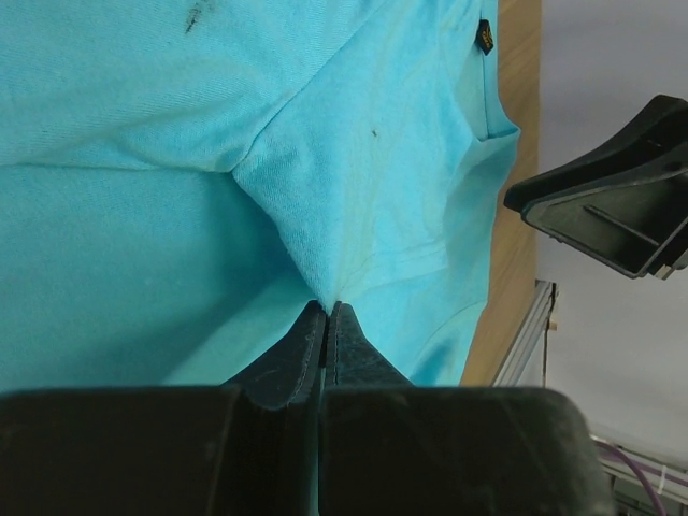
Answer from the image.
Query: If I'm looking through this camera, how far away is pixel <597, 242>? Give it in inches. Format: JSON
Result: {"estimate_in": 9.9}
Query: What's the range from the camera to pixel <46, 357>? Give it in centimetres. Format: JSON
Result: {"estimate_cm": 10.7}
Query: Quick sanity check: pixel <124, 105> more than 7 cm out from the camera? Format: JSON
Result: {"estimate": true}
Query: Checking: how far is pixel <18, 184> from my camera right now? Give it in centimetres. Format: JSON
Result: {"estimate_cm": 9.6}
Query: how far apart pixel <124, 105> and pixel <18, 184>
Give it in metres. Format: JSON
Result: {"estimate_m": 0.030}
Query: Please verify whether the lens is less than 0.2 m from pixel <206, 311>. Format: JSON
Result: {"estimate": true}
